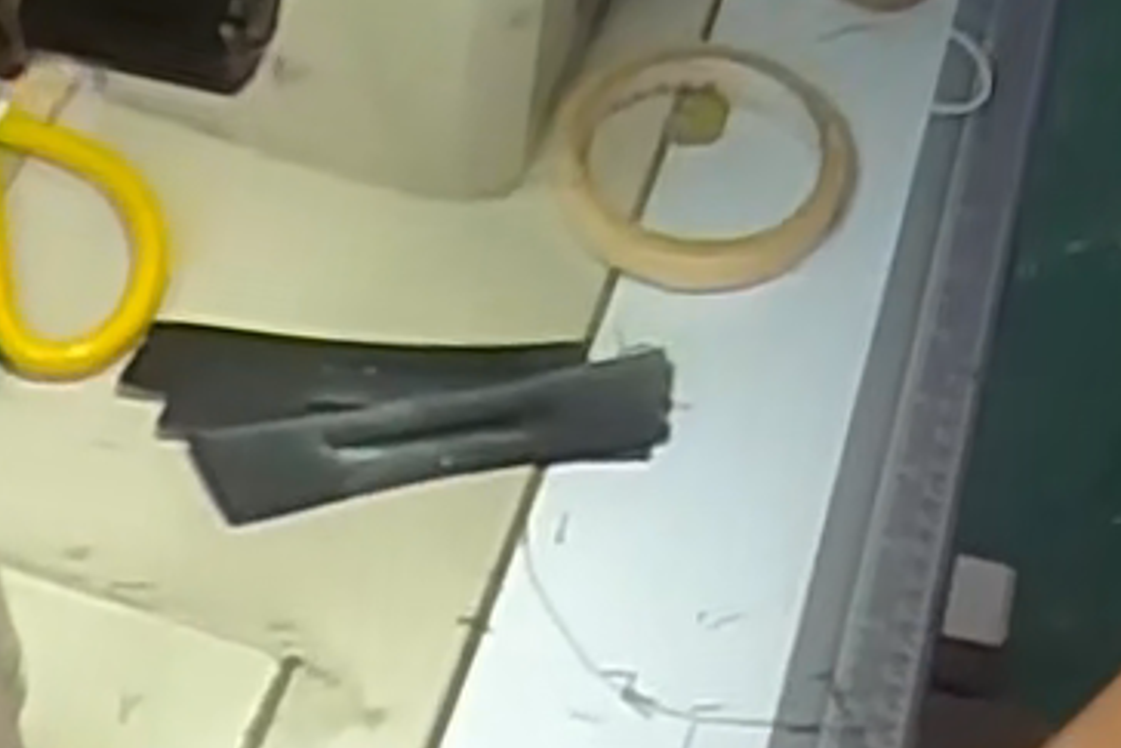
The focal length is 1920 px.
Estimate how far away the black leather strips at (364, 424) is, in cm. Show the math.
Opposite edges: (120, 389), (671, 417)
Actual size ≈ 15.0 cm
Size in pixels = √((671 - 120)² + (417 - 389)²) = 552 px
Distance from the camera = focal length × actual size / size in pixels = 1920 × 15.0 / 552 = 52.2 cm
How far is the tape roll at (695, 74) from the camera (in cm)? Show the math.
Opposite edges: (550, 167), (858, 167)
Actual size ≈ 9.4 cm
Size in pixels = 858 - 550 = 308 px
Distance from the camera = focal length × actual size / size in pixels = 1920 × 9.4 / 308 = 58.6 cm
